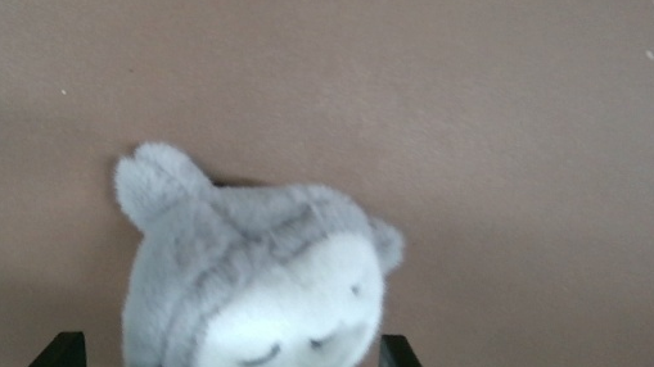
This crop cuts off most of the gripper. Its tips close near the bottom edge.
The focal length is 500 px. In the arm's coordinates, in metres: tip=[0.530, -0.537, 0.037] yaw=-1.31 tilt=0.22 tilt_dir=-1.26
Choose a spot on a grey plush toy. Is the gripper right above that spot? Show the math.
Grey plush toy: pixel (252, 311)
Where the gripper would land: (232, 362)
Offset right in the picture ≈ 0.004 m
Offset up in the picture ≈ 0.025 m
Picture right, in the arm's axes = (cos(yaw), sin(yaw)) = (cos(-1.31), sin(-1.31)) = (0.258, -0.966)
Picture up, in the arm's axes = (-sin(yaw), cos(yaw)) = (0.966, 0.258)
Move = offset right × picture right + offset up × picture up = 0.004 × (0.258, -0.966) + 0.025 × (0.966, 0.258) = (0.025, 0.003) m
New position = tip + move = (0.530, -0.537) + (0.025, 0.003) = (0.555, -0.534) m
Distance to move = √(0.025² + 0.003²) = 0.025 m
Lined up (within 0.02 m)? 0.025 ≥ 0.02, so no
